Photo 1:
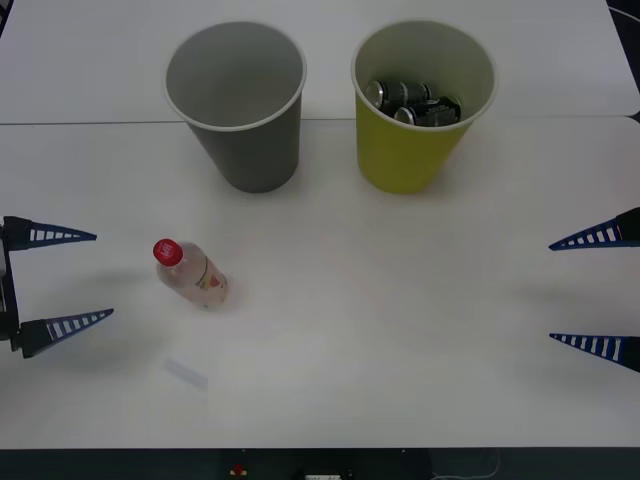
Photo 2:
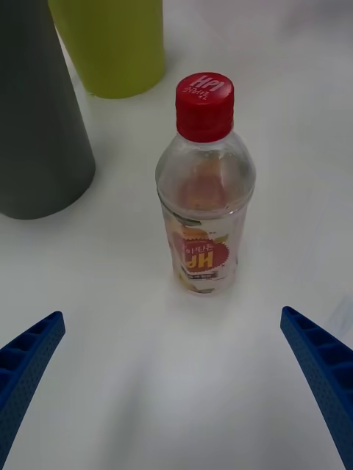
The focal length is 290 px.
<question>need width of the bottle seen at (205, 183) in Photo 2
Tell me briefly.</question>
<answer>6.6 cm, roughly.</answer>
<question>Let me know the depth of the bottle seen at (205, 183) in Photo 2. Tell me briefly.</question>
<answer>The camera is 17.3 cm from the bottle seen at (205, 183) in Photo 2.</answer>
